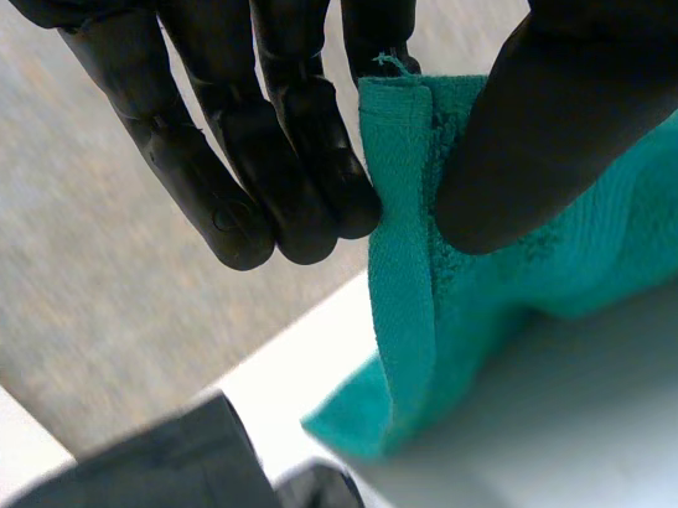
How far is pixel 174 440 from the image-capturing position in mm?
360

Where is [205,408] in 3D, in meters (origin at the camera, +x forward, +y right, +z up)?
(0.393, -0.108, -0.125)

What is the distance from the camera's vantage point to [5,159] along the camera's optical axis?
59.3 cm

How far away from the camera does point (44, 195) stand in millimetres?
607

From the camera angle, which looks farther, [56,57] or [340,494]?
[56,57]

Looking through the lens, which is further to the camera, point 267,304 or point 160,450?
point 267,304

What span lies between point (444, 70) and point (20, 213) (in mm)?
602

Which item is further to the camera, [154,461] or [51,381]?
[51,381]

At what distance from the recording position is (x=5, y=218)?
0.599 meters

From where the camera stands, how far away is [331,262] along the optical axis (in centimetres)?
71.2

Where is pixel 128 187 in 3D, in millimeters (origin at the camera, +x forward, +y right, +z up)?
(632, -267, 84)

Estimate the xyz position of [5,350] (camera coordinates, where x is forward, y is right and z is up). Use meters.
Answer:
(0.611, -0.412, -0.119)

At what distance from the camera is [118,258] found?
25.08 inches

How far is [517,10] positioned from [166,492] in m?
0.791

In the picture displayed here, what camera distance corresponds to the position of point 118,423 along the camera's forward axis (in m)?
0.658

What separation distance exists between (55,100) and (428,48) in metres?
0.500

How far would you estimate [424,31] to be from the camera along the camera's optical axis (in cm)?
71.3

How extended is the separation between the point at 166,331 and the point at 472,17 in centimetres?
63.6

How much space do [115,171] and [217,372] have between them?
29.8 cm

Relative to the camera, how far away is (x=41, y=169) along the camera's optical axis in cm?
60.4

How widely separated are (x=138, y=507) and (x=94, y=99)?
49.9cm
